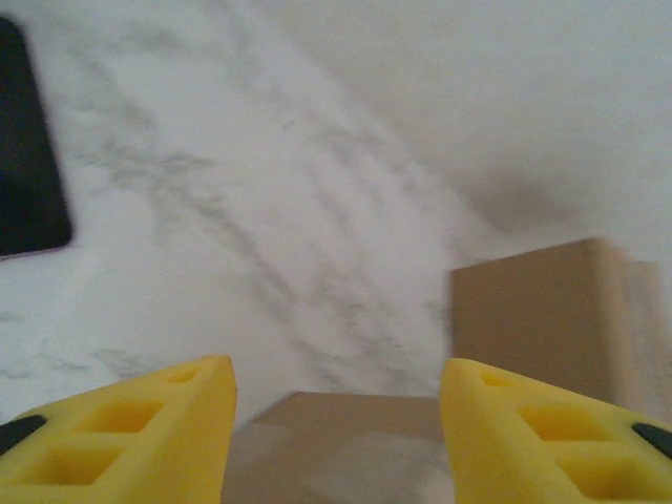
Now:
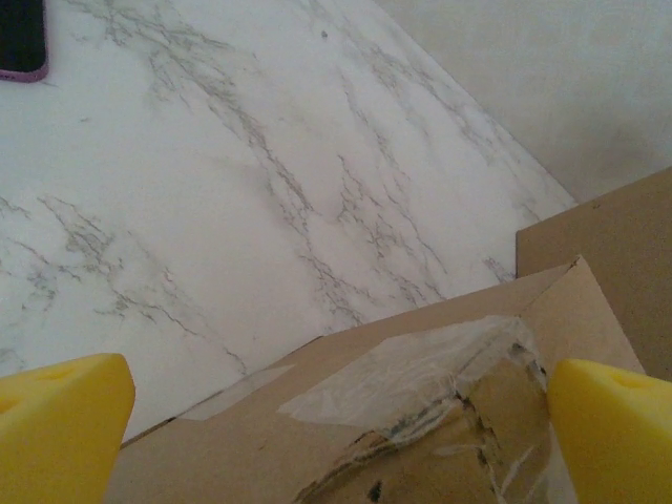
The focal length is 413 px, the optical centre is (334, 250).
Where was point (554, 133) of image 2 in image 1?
[479, 182]
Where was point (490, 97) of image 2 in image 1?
[428, 152]
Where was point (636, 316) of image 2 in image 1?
[531, 360]
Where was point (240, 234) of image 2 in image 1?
[244, 337]
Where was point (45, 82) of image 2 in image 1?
[75, 245]
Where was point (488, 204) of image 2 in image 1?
[427, 252]
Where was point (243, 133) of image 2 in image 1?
[234, 246]
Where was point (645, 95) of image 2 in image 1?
[546, 164]
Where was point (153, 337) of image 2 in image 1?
hidden
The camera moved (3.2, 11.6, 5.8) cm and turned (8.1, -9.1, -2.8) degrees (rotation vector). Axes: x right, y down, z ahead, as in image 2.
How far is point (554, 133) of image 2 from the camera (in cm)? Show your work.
Match in image 1: (479, 182)
Lens distortion: small
Without the rotation = (479, 182) rotated by (-8.1, 9.1, 2.8) degrees = (557, 248)
Disparity in y = 248 - 133 = 115 px
Pixels from centre = 248 - 250 = -2 px
Depth = (focal length × move down - pixels from centre × move ahead) / disparity = (413 × 11.6 - (-2) × 5.8) / 115 = (4790.8 - (-11.6)) / 115 = 4802.4 / 115 = 41.8 cm
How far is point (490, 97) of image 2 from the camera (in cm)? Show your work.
Match in image 1: (428, 152)
Lens distortion: small
Without the rotation = (428, 152) rotated by (-8.1, 9.1, 2.8) degrees = (501, 215)
Disparity in y = 215 - 97 = 118 px
Pixels from centre = 215 - 250 = -35 px
Depth = (focal length × move down - pixels from centre × move ahead) / disparity = (413 × 11.6 - (-35) × 5.8) / 118 = (4790.8 - (-203)) / 118 = 4993.8 / 118 = 42.3 cm
